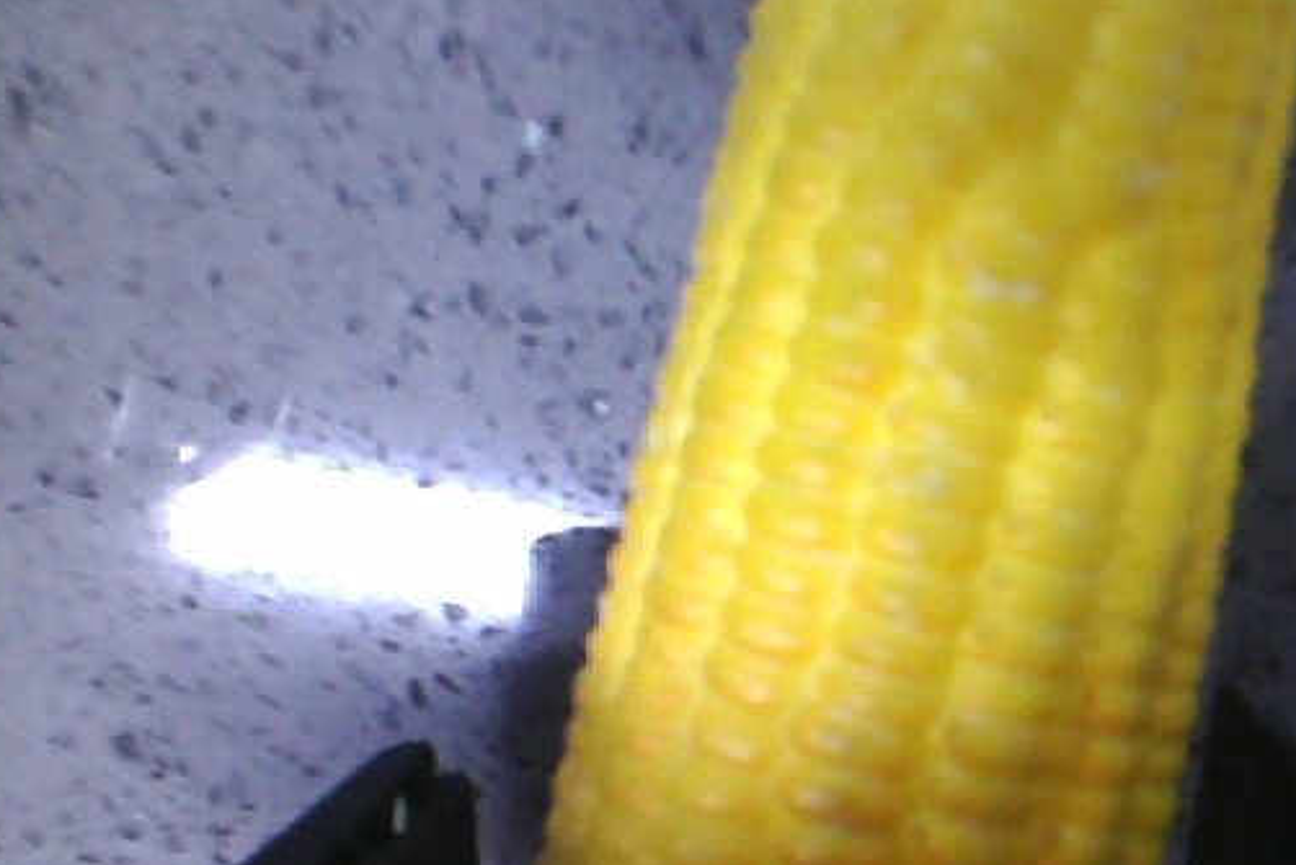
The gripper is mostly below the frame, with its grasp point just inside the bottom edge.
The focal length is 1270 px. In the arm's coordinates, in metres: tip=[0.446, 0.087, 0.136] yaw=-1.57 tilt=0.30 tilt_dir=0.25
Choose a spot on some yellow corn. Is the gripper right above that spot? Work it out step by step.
Yellow corn: at (894, 675)
Spot straight below the gripper: (835, 827)
Gap right in the picture ~ 0.006 m
Gap up in the picture ~ 0.020 m
Picture right, in the arm's axes = (cos(yaw), sin(yaw)) = (cos(-1.57), sin(-1.57)) = (0.001, -1.000)
Picture up, in the arm's axes = (-sin(yaw), cos(yaw)) = (1.000, 0.001)
Move = gap right * picture right + gap up * picture up = 0.006 * (0.001, -1.000) + 0.020 * (1.000, 0.001) = (0.020, -0.006) m
Goal = tip + move = (0.446, 0.087) + (0.020, -0.006) = (0.466, 0.081) m
Length of the move = sqrt(0.020**2 + (-0.006)**2) = 0.021 m
Lined up (within 0.02 m)? 0.021 >= 0.02, so no
